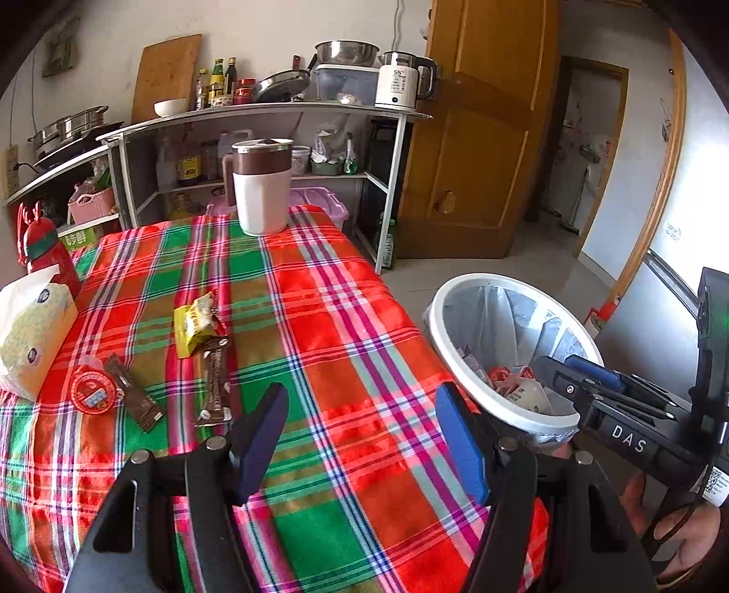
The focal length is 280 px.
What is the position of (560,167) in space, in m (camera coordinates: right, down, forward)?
(2.191, -1.606, 2.181)

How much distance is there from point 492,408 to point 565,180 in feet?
11.389

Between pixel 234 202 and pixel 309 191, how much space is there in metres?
0.790

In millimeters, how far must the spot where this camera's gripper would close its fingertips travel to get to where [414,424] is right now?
86

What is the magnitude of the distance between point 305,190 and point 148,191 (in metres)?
0.696

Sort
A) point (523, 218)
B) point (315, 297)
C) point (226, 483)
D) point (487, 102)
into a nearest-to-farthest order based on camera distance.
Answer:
1. point (226, 483)
2. point (315, 297)
3. point (487, 102)
4. point (523, 218)

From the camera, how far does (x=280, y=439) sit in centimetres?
17.1

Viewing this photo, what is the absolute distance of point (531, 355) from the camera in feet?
1.236

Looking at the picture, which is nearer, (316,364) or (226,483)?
(226,483)

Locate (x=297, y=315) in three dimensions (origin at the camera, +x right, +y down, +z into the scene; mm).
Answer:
(-60, 2, 262)

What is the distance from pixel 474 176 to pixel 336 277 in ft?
3.938

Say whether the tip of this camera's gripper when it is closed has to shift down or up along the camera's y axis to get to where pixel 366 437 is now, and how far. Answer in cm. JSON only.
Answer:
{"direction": "down", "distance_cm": 5.0}

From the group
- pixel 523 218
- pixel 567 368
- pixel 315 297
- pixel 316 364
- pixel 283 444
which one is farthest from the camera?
pixel 523 218

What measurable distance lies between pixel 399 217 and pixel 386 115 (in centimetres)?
48.9

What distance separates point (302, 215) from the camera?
437 millimetres

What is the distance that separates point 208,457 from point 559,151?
342.9 centimetres

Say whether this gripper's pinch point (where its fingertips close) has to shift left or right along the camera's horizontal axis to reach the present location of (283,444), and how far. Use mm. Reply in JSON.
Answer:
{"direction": "left", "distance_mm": 51}

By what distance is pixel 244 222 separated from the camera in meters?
0.367

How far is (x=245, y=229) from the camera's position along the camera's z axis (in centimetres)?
37.6

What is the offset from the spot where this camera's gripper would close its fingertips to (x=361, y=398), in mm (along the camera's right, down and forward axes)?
(1, 29, 75)

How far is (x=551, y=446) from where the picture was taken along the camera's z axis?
0.683 feet

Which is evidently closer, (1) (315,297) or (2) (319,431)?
(2) (319,431)

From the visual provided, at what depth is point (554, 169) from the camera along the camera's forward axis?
217.7 centimetres

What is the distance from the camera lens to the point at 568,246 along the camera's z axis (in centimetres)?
217.5

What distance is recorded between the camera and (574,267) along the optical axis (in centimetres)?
178.8

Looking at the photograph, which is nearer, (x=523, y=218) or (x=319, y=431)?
(x=319, y=431)

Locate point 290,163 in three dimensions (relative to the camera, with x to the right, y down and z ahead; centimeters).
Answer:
(-9.7, -20.7, 34.0)
